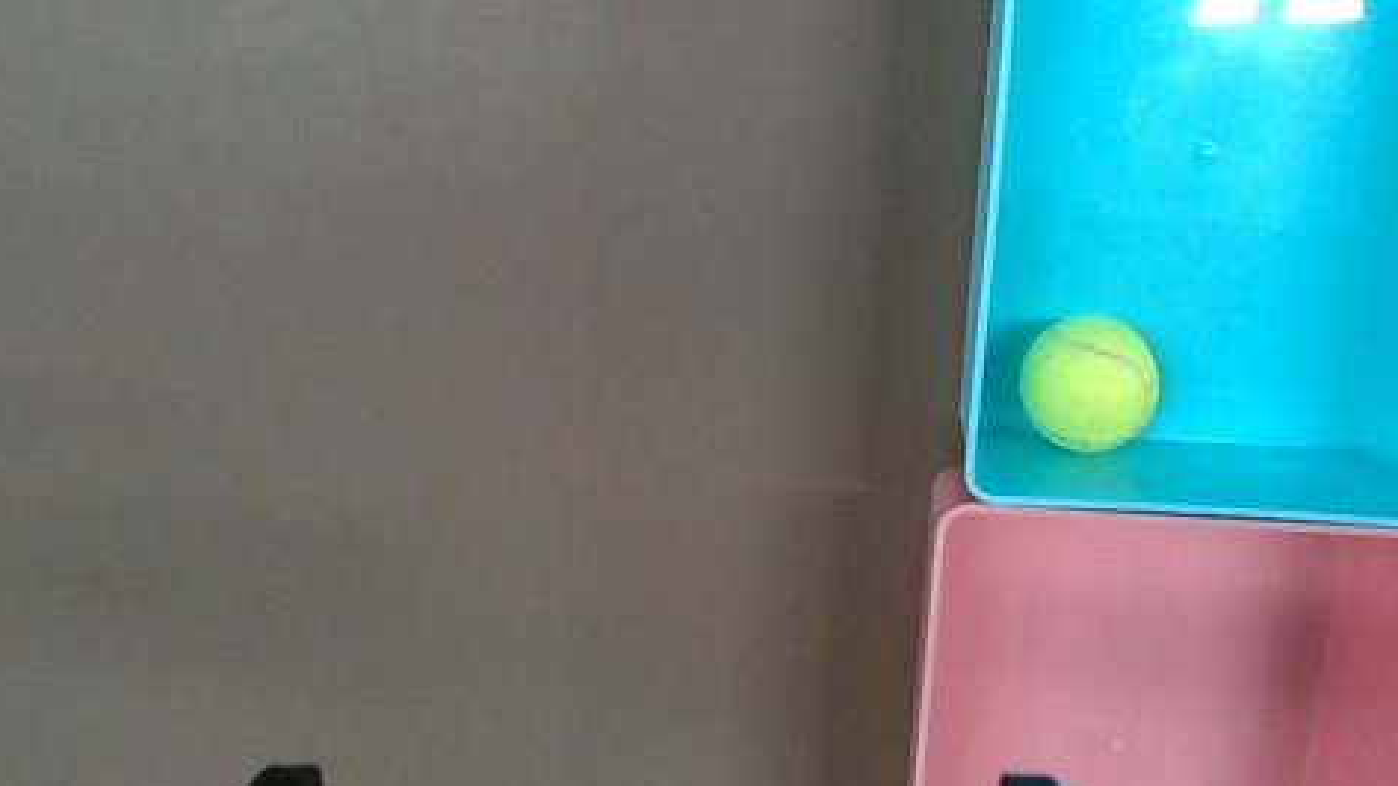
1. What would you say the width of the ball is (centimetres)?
Approx. 6.3 cm
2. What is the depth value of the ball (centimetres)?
Approx. 53.9 cm
